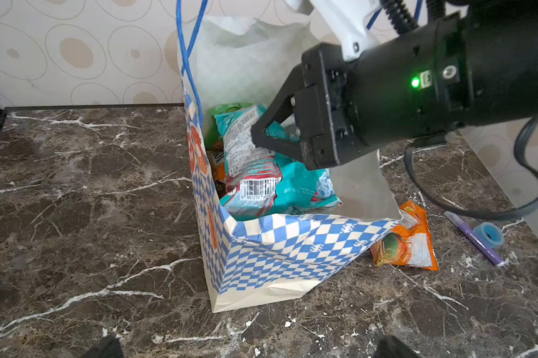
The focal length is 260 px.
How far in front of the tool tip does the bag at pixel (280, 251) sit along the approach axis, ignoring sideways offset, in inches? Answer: 4.8 in.
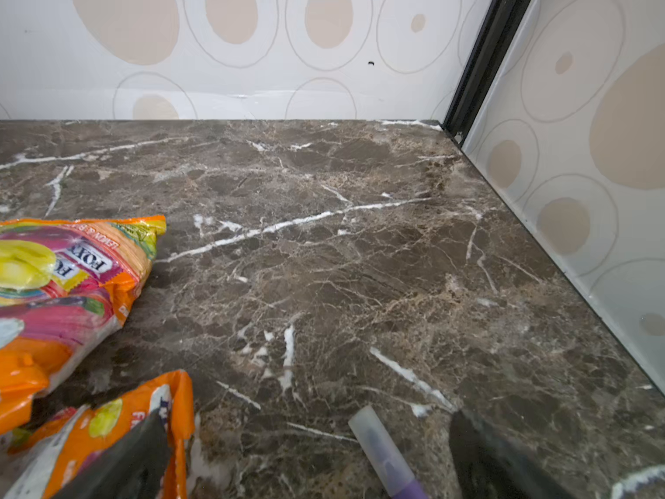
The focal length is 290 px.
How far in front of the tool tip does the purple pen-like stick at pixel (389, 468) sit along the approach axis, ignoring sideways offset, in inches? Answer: 0.9 in.
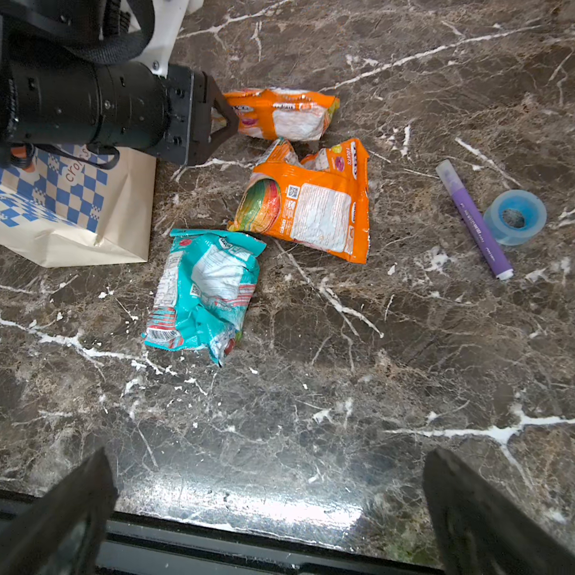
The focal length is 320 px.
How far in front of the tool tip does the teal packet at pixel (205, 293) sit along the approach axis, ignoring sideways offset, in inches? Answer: 9.1 in.
